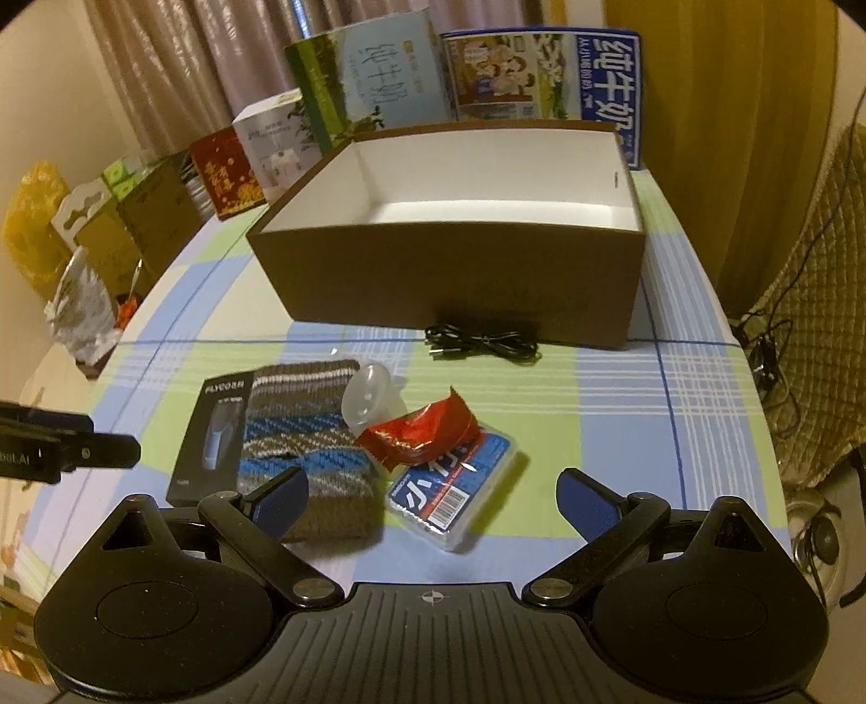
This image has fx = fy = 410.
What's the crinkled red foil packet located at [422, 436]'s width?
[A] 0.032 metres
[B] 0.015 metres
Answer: [A]
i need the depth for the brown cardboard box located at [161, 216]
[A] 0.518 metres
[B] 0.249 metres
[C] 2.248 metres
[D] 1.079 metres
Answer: [D]
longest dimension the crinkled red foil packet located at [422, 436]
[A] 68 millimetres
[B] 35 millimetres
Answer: [A]
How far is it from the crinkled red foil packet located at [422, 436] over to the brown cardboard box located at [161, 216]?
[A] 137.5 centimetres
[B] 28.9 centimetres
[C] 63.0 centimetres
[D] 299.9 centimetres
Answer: [A]
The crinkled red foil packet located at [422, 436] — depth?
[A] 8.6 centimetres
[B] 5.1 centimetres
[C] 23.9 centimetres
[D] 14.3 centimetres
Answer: [C]
